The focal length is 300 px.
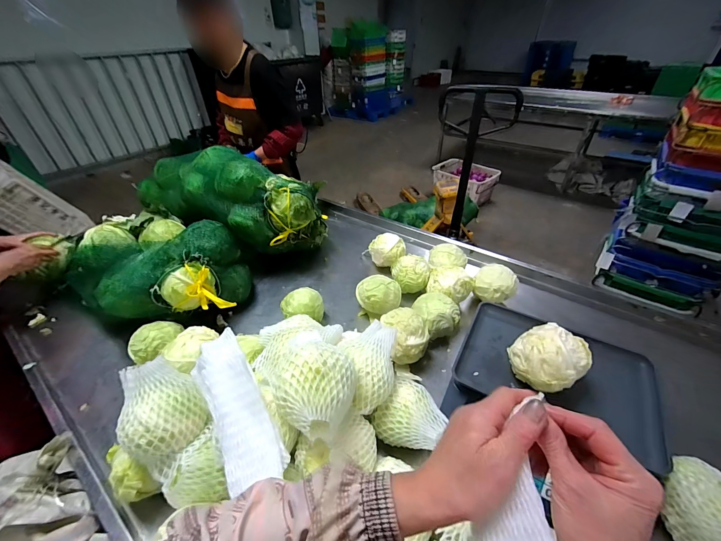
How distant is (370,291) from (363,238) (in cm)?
38.6

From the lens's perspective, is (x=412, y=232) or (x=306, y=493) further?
(x=412, y=232)

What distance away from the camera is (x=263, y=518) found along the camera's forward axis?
0.247m

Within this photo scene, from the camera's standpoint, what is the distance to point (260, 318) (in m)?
0.870

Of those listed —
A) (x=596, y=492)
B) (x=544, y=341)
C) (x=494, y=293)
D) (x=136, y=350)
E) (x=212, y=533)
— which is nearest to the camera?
(x=596, y=492)

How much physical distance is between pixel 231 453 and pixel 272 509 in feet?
0.580

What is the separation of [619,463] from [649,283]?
1.620 metres

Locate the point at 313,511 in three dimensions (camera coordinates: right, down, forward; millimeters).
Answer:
(-37, 191, 240)

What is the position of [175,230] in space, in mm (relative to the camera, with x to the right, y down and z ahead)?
(-509, -110, 834)

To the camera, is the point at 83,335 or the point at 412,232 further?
the point at 412,232

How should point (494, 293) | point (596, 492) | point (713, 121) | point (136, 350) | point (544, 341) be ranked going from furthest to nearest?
point (713, 121)
point (494, 293)
point (136, 350)
point (544, 341)
point (596, 492)

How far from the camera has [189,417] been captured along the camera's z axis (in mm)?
495

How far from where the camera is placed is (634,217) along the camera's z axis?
4.462 feet

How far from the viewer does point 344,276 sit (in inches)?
40.04

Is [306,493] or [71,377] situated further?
[71,377]

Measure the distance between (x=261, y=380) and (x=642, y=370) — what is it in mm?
706

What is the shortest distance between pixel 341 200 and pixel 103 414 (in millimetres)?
2471

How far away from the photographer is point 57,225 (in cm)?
177.3

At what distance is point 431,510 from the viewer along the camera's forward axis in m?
0.234

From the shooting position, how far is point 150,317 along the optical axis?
2.442 ft

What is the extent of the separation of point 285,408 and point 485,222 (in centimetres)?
237.5

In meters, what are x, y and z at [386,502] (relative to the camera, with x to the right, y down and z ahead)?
(0.021, 0.182, 0.239)

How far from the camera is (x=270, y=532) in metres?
0.241
